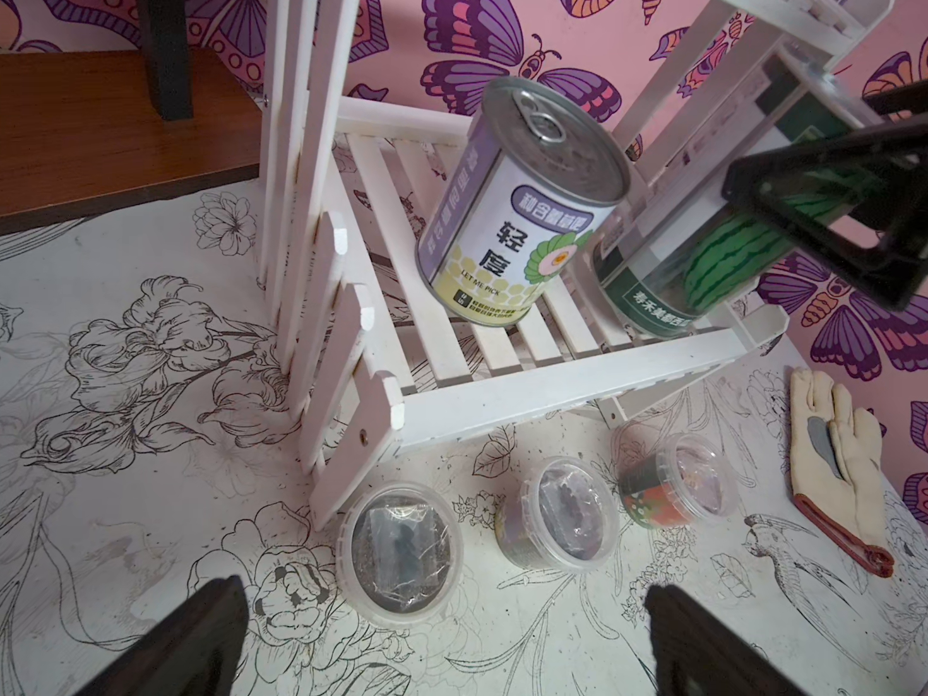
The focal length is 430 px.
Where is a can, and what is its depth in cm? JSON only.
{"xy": [539, 181], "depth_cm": 16.2}
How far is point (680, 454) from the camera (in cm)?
34.5
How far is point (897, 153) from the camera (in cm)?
14.8
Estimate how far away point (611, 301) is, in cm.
25.8
